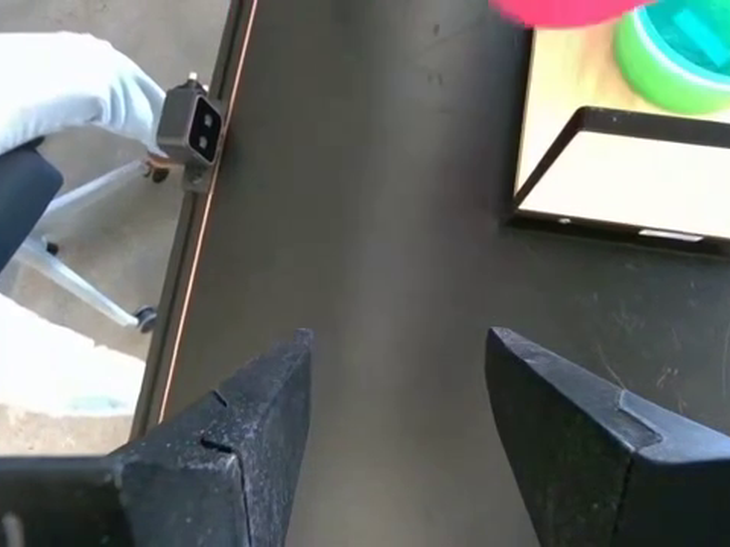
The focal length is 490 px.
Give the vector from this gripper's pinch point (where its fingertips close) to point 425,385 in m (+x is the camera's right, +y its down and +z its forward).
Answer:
(0.033, 0.062, 0.249)

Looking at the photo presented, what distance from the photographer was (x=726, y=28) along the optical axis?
0.324 m

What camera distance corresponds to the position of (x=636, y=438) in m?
0.061

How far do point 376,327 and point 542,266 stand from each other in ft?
0.428

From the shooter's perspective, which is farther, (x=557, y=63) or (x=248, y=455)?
(x=557, y=63)

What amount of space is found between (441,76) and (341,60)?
0.276 feet

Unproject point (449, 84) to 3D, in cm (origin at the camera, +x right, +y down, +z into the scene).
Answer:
(6.8, -15.2, 39.5)

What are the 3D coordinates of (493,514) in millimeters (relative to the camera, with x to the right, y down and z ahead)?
(89, 167, 340)

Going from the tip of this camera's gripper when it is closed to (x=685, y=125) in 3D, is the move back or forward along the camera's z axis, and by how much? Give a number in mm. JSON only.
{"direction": "forward", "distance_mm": 82}

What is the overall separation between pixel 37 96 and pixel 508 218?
0.697 metres

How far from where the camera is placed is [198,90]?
1.183 feet

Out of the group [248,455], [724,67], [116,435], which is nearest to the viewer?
[248,455]

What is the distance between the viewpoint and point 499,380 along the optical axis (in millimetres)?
96

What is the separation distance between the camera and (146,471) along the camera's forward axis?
3.9 centimetres

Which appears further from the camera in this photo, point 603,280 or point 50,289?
point 50,289

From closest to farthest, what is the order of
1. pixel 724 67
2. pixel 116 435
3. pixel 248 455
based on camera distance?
pixel 248 455 < pixel 724 67 < pixel 116 435

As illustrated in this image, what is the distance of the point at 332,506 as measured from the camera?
0.351m

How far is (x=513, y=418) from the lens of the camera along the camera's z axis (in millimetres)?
91

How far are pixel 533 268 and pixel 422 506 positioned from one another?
0.189 meters

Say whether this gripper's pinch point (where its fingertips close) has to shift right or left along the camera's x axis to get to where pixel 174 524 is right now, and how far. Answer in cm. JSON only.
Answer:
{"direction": "left", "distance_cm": 2.8}

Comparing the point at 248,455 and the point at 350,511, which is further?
the point at 350,511

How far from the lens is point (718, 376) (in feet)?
1.114

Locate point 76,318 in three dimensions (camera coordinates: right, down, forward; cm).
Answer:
(-73.9, 11.5, 125.8)

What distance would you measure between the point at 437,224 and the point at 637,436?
1.058 ft

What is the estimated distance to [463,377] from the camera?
0.357 m

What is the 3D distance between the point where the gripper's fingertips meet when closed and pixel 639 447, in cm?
5.5

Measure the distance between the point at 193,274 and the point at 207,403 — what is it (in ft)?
1.111
